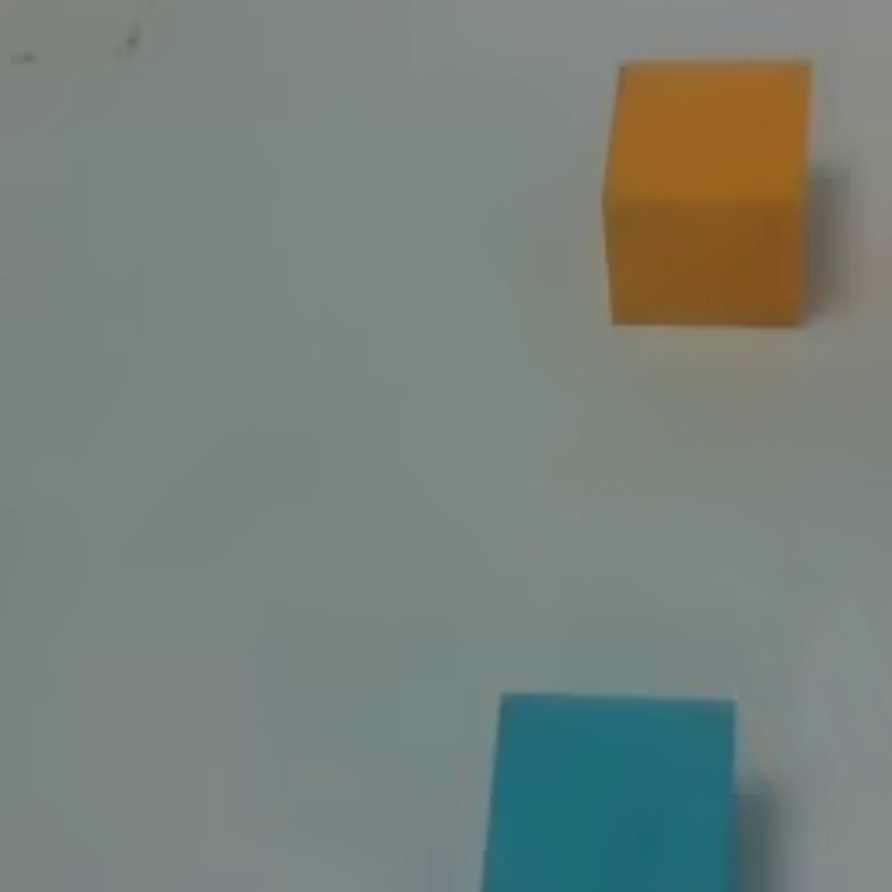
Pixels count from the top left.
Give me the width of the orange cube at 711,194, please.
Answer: roughly 4.0 centimetres
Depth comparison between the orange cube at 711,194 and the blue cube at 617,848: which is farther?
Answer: the orange cube
